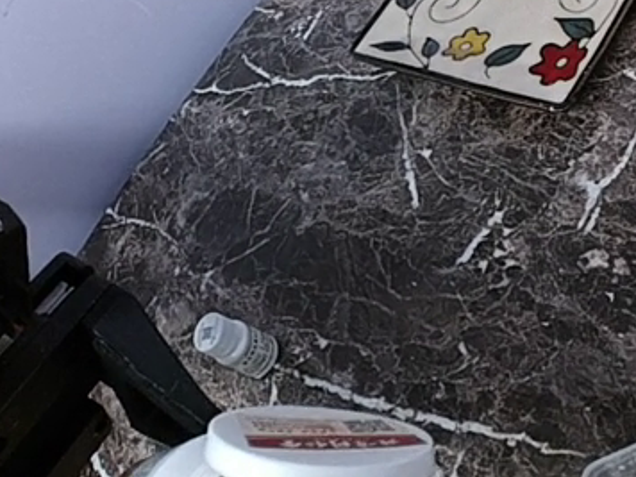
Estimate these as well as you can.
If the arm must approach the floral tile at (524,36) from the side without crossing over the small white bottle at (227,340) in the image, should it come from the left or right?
right
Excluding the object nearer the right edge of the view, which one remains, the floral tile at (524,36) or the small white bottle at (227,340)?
the small white bottle
